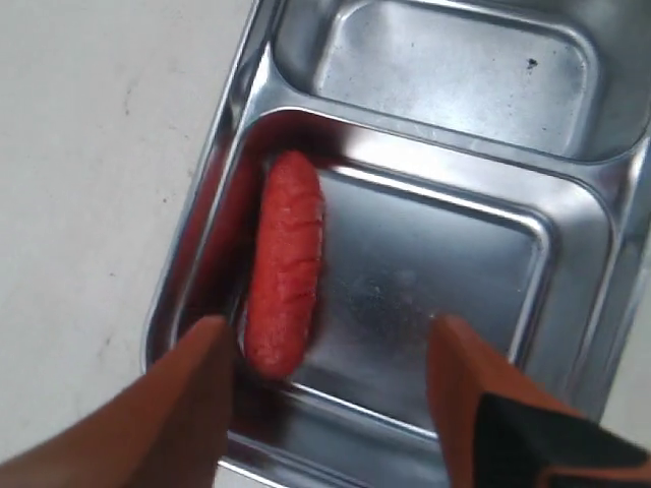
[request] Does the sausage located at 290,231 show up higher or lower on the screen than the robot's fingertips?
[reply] higher
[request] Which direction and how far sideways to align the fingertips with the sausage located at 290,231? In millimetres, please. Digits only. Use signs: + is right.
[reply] -16
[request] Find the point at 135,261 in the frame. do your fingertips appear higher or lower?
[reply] lower
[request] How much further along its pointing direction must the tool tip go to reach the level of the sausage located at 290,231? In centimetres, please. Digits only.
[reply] 9.0
